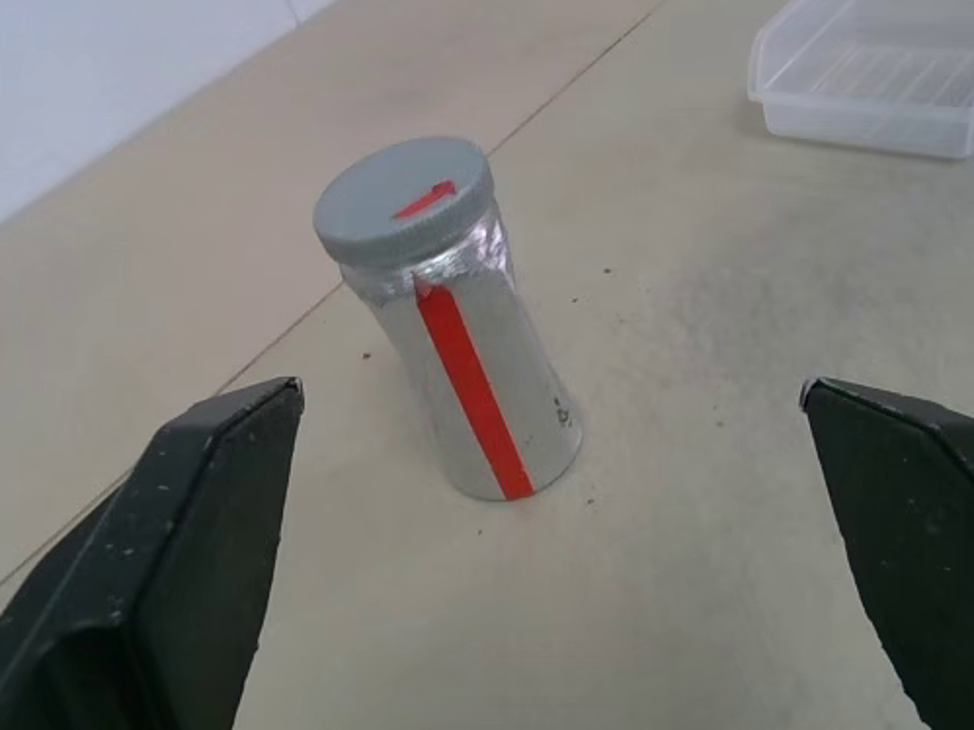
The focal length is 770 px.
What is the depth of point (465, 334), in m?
0.219
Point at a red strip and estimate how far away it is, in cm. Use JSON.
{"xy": [436, 303], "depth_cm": 21.0}
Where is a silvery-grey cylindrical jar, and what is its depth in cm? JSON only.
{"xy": [410, 225], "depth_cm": 19.5}
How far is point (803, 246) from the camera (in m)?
0.302
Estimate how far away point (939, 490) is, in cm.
7.4
